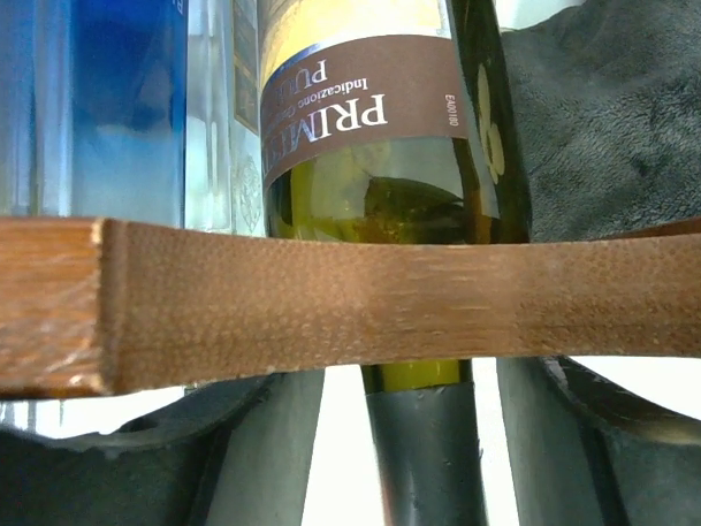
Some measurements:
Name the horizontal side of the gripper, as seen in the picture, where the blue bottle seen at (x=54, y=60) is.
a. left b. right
a
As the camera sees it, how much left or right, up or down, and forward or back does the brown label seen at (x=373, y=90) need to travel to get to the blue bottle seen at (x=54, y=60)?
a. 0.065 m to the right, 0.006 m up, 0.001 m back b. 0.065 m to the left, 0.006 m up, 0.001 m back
b
